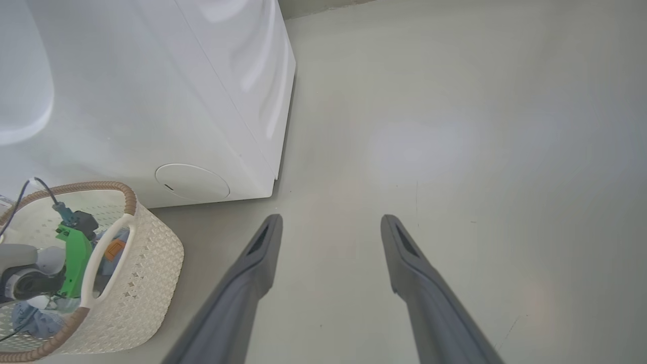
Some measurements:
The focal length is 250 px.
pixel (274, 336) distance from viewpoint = 0.313 metres
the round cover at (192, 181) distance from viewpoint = 0.377 metres
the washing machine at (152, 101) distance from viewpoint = 0.255 metres
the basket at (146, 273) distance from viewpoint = 0.320 metres
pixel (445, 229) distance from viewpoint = 0.359 metres
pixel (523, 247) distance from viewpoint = 0.326 metres
